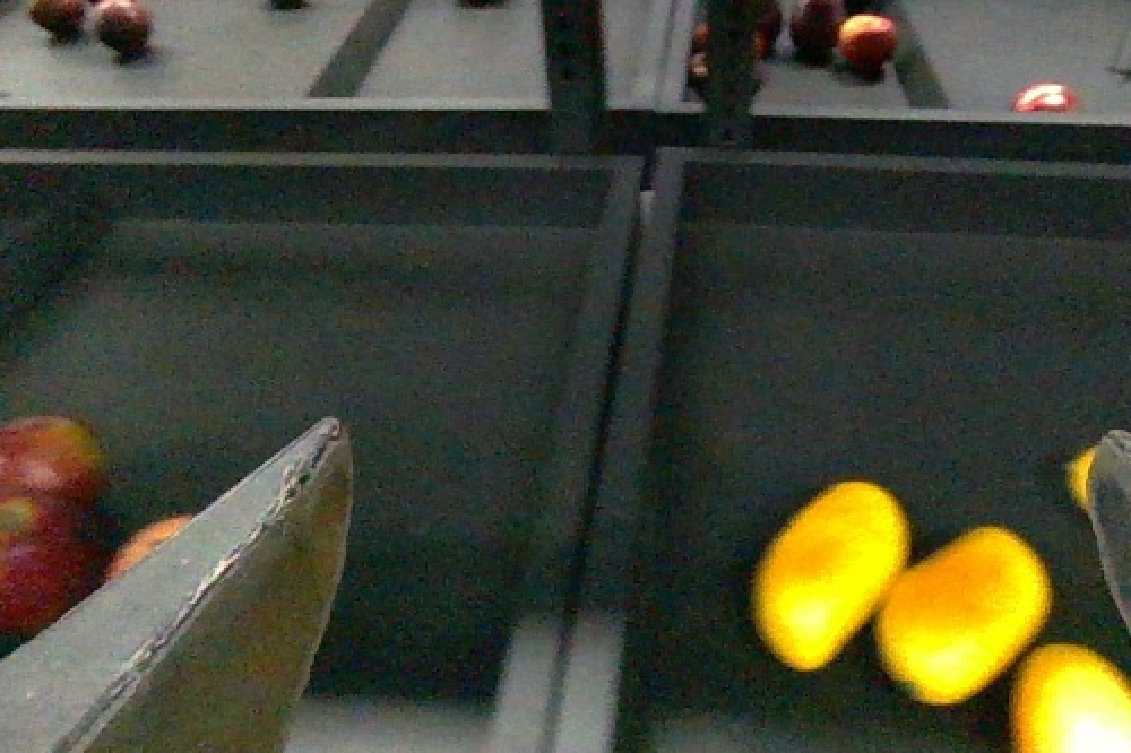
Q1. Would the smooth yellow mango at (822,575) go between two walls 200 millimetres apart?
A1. Yes

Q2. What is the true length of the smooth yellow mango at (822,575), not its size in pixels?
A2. It's about 110 millimetres long.

